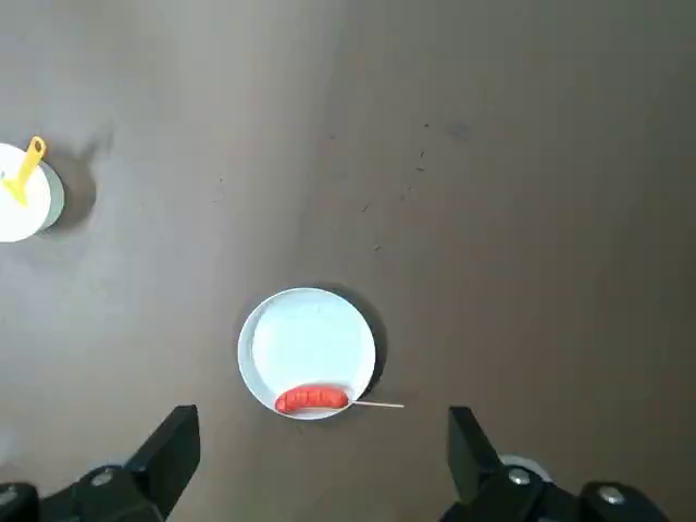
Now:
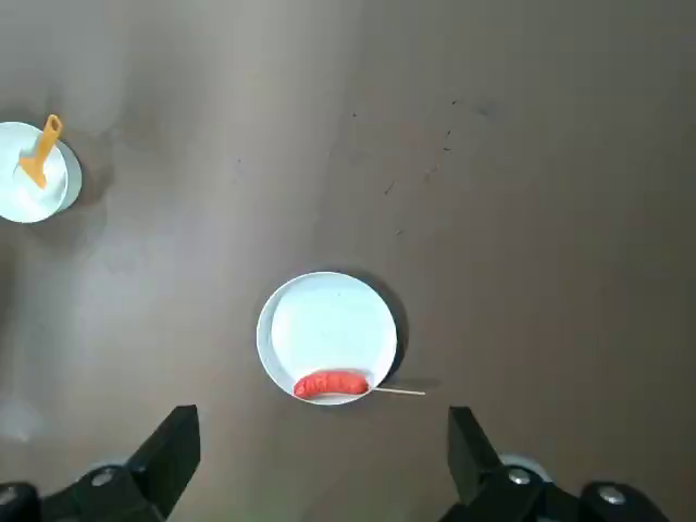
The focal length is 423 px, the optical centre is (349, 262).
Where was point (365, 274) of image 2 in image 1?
[344, 290]
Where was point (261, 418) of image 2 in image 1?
[243, 434]
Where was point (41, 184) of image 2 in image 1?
[24, 204]
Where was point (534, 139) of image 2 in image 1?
[503, 160]
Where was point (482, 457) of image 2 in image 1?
on the gripper
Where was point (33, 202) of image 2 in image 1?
[15, 222]
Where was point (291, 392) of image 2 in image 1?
[273, 406]
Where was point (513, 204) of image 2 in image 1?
[485, 222]
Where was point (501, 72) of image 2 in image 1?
[470, 97]
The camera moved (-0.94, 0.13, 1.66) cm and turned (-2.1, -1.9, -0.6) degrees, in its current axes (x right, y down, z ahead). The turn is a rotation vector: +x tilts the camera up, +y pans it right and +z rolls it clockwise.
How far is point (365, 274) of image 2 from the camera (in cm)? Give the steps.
In image 1: (344, 290)
Lens distortion: small
Without the rotation = (344, 290) rotated by (2.1, 1.9, 0.6) degrees = (358, 274)
Parallax in x = 358 - 365 = -7 px, too small to triangulate
Depth by eye ≈ 55.1 cm
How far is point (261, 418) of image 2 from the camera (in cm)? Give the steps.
In image 1: (243, 434)
Lens distortion: small
Without the rotation = (243, 434) rotated by (2.1, 1.9, 0.6) degrees = (257, 414)
Parallax in x = 257 - 261 = -4 px, too small to triangulate
Depth by eye ≈ 59.4 cm
